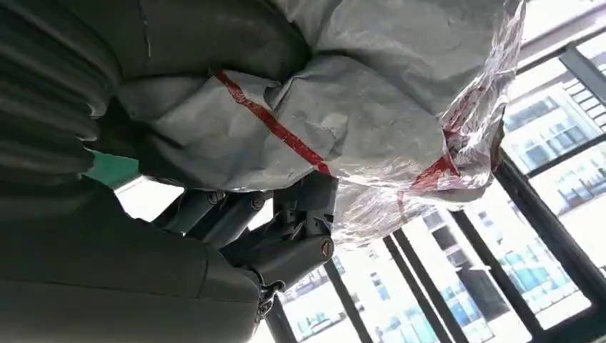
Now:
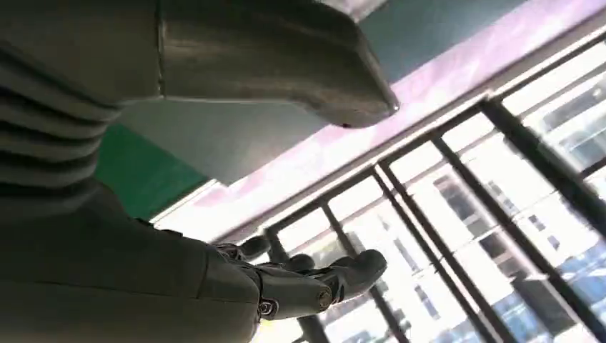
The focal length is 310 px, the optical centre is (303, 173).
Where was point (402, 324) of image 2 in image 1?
[357, 306]
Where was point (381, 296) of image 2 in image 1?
[338, 279]
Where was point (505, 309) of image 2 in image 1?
[450, 296]
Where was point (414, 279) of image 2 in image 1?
[371, 265]
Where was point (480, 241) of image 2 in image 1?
[434, 232]
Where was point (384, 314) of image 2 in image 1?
[341, 297]
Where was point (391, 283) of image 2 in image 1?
[350, 268]
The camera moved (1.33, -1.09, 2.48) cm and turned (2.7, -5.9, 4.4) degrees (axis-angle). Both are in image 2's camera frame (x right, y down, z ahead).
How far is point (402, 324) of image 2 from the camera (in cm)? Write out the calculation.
Match in image 1: (357, 306)
Lens distortion: small
Corrected for the turn = (357, 306) rotated by (-2.7, 5.9, -4.4) degrees = (403, 321)
Disparity in y = 321 - 324 = -3 px, too small to triangulate
Depth by eye ≈ 270.2 cm
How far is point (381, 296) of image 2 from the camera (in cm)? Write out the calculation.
Match in image 1: (338, 279)
Lens distortion: small
Corrected for the turn = (338, 279) rotated by (-2.7, 5.9, -4.4) degrees = (381, 293)
Disparity in y = 293 - 296 = -3 px, too small to triangulate
Depth by eye ≈ 279.7 cm
